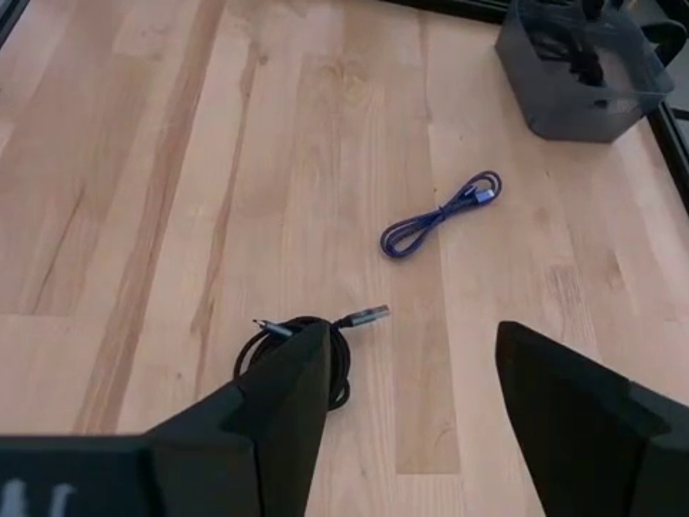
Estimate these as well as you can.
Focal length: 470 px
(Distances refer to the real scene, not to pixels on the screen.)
Euclidean distance the spot at (450, 427) to the spot at (396, 348): 6.9 cm
measured depth of the spot at (158, 137): 41.9 cm
depth at the spot at (450, 427): 33.4 cm
